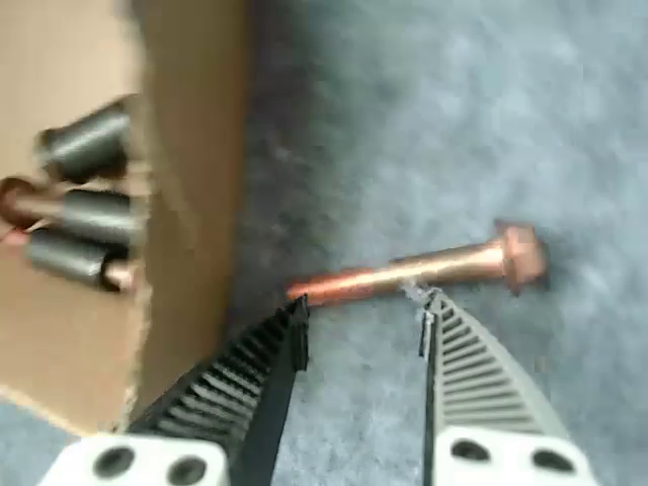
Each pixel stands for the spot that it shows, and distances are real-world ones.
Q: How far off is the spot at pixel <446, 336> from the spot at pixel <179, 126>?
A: 8.0 cm
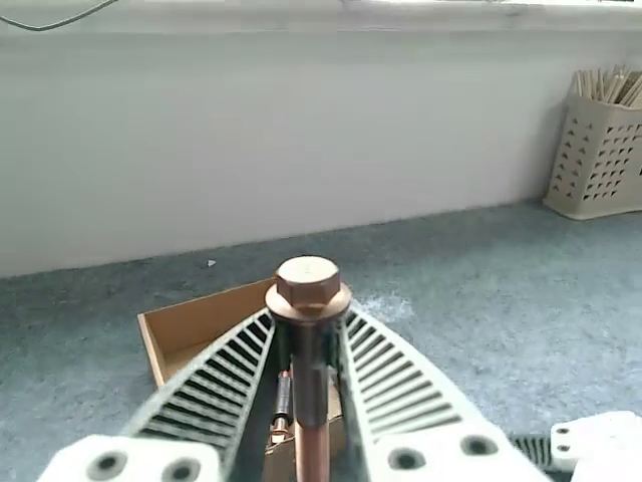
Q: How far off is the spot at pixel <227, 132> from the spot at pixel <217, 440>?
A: 43.2 cm
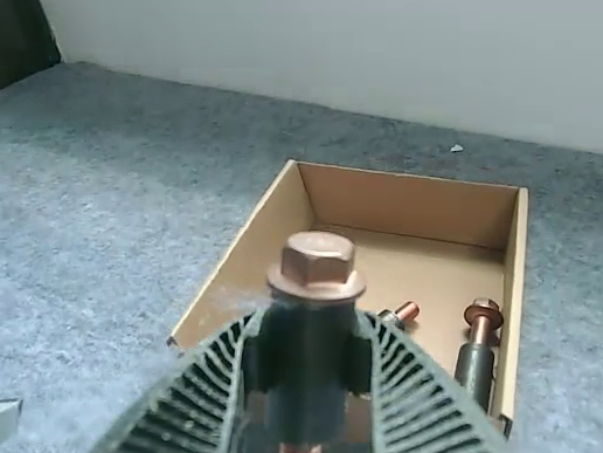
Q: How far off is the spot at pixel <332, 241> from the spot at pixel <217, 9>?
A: 47.6 cm
